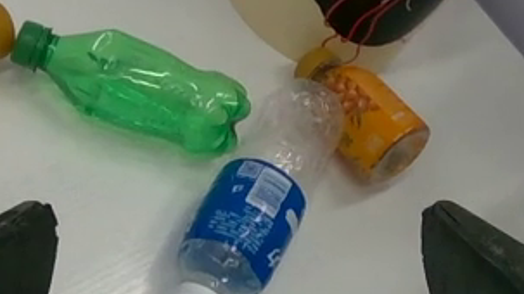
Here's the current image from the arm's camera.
The physical length of the green bottle seen at [118, 78] comes to roughly 15 centimetres.
In reality, the green bottle seen at [118, 78] is 6 centimetres wide.
In this image, the depth of the orange bottle seen at [384, 137] is roughly 51 centimetres.
